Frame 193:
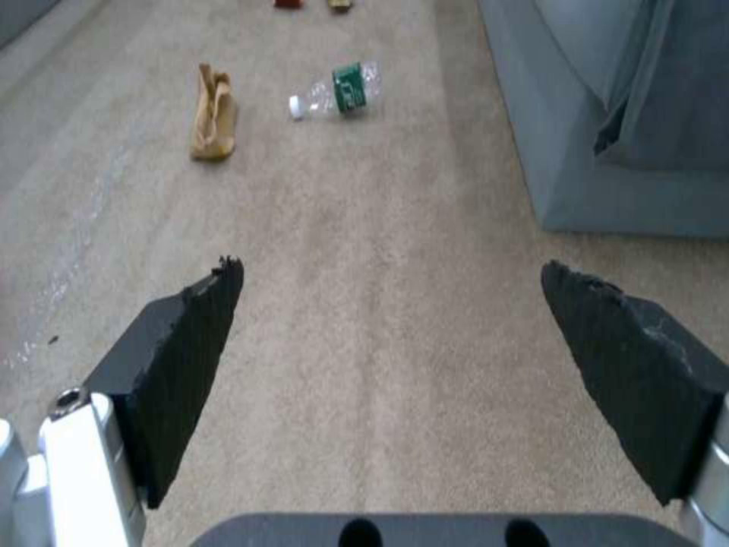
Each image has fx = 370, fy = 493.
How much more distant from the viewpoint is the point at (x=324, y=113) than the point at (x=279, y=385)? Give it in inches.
11 in.
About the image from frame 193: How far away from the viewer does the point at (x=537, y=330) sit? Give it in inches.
18 in.
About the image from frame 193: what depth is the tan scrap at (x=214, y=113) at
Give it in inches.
27 in.
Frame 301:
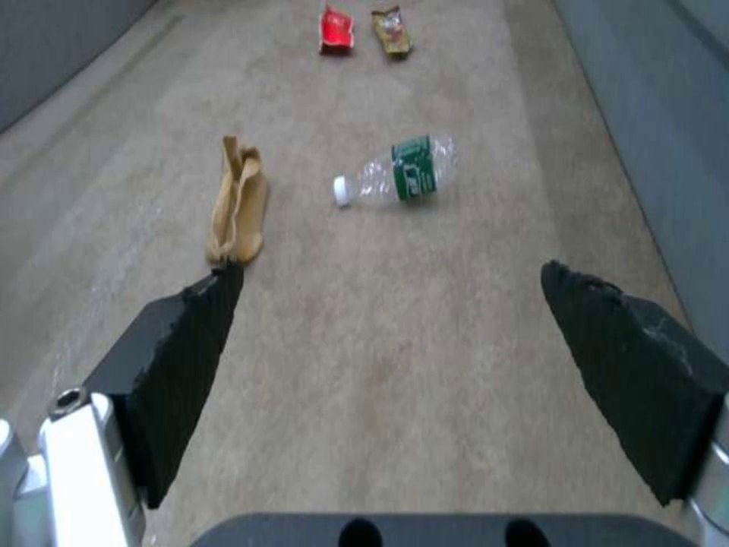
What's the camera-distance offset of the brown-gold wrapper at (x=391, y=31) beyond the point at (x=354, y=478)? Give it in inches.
21 in.
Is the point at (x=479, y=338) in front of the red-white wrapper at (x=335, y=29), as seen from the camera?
Yes.
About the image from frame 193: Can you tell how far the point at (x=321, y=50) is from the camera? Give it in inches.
35 in.
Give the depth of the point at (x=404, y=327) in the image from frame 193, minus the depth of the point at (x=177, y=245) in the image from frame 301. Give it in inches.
-3 in.
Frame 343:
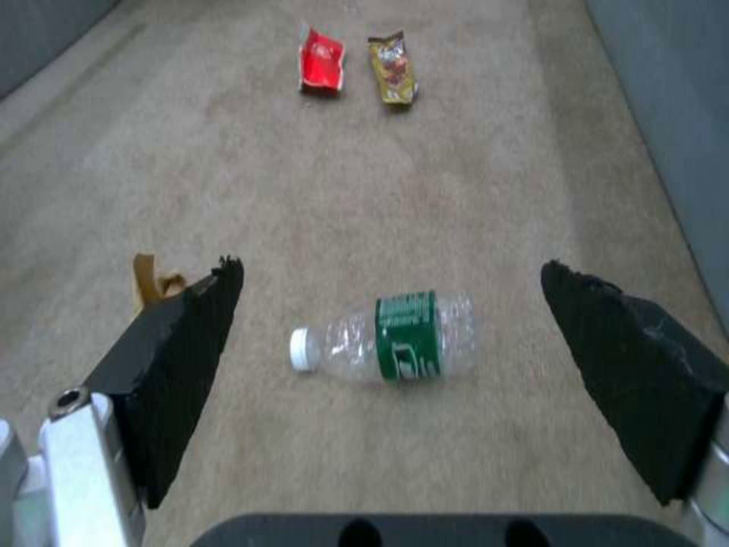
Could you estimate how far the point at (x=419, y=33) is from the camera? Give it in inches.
31 in.
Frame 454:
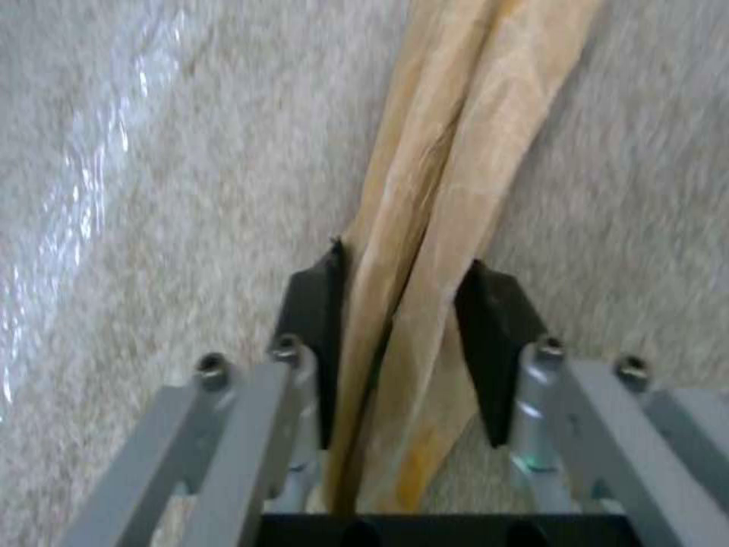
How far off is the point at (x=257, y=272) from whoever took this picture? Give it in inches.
6 in.
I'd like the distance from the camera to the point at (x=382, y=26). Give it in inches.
6 in.
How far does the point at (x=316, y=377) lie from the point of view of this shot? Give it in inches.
3 in.
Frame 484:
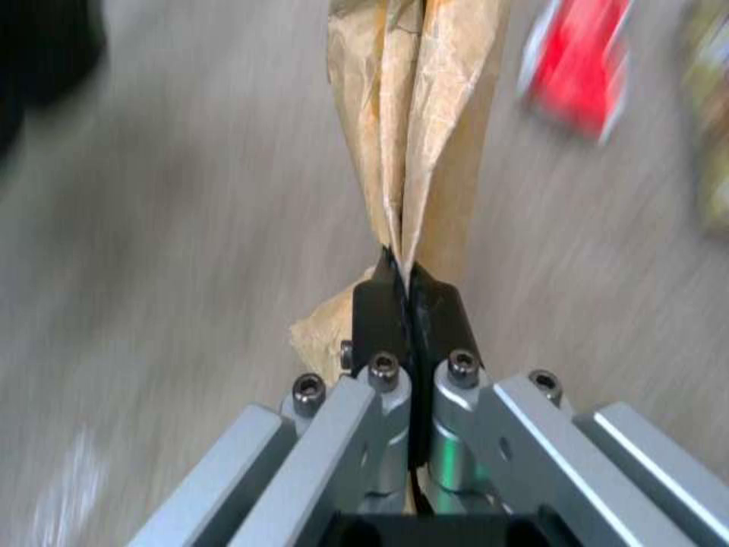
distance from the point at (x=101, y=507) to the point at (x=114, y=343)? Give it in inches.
4 in.
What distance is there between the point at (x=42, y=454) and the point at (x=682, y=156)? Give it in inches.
23 in.
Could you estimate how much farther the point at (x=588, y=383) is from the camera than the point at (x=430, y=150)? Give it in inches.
6 in.
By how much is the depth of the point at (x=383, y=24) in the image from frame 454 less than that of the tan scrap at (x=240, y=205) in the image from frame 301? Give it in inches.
15 in.
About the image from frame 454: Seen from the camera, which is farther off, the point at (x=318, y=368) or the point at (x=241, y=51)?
The point at (x=241, y=51).
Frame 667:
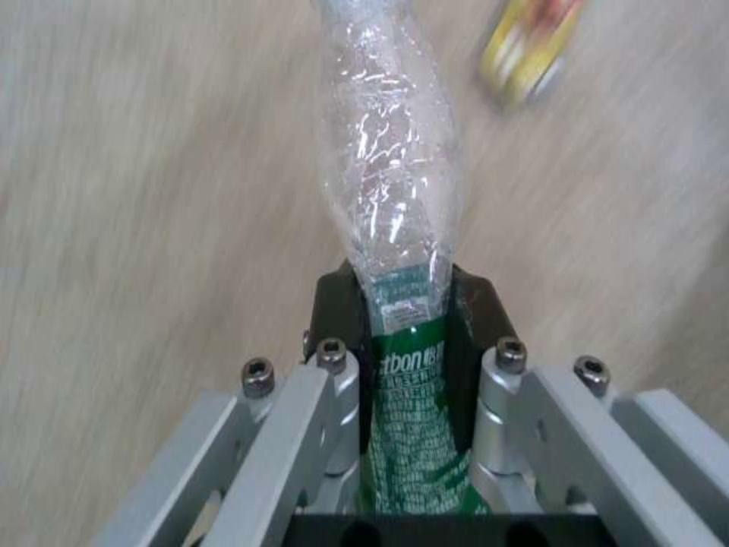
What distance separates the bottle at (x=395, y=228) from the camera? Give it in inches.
4 in.
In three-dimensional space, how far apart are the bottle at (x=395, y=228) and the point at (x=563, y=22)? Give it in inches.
16 in.
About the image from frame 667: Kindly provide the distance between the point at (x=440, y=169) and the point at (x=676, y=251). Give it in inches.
17 in.
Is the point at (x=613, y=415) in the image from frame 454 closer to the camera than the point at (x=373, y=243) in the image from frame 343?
Yes.
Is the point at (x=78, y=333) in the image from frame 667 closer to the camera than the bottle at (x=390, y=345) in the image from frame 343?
Yes.
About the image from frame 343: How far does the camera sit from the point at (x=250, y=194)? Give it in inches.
22 in.
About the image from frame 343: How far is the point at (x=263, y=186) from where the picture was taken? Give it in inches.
22 in.
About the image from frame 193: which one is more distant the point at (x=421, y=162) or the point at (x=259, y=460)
The point at (x=421, y=162).
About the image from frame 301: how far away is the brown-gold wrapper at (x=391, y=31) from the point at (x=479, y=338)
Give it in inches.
27 in.
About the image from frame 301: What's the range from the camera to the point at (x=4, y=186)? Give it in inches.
28 in.
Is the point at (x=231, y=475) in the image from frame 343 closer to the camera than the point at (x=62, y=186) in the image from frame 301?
Yes.
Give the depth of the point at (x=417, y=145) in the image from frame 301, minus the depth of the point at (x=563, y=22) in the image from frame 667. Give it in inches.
4 in.
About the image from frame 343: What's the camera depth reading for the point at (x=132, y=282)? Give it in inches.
19 in.
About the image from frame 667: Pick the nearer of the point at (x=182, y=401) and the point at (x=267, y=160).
The point at (x=182, y=401).
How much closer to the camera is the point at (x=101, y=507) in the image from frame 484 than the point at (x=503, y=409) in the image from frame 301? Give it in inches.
3 in.
